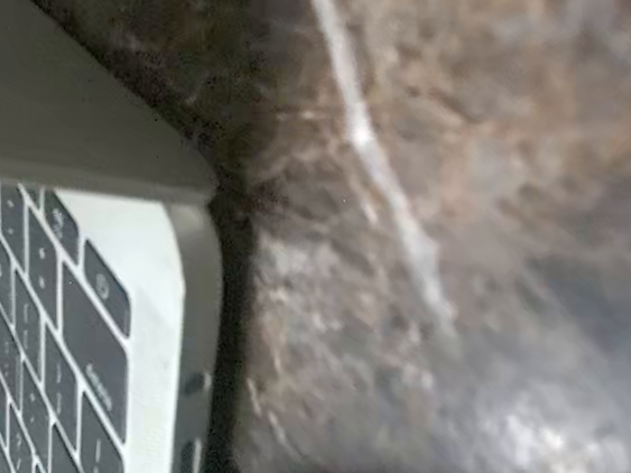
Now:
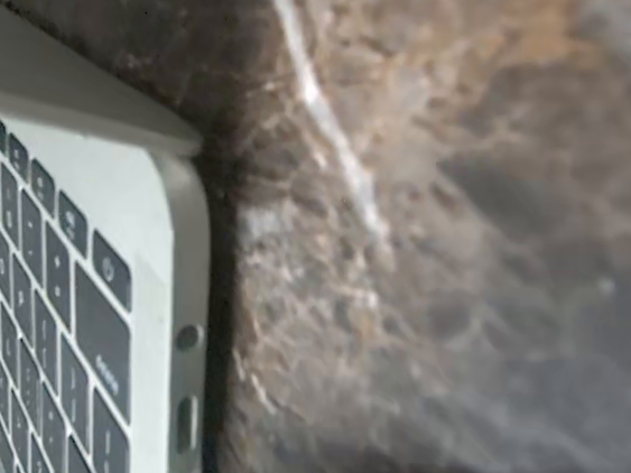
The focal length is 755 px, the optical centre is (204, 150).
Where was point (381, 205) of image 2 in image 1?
[447, 284]
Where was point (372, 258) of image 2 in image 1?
[430, 337]
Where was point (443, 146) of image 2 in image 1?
[536, 242]
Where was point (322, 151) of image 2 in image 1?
[372, 205]
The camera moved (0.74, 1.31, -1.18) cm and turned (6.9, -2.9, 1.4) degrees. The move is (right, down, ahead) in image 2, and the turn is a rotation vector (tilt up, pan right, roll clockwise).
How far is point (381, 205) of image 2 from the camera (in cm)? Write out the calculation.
Same point in image 1: (447, 284)
Lens distortion: small, but non-square pixels can throw off triangulation
Estimated depth ≈ 7.5 cm
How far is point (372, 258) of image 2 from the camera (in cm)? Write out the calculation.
Same point in image 1: (430, 337)
Lens distortion: small, but non-square pixels can throw off triangulation
Estimated depth ≈ 7.7 cm
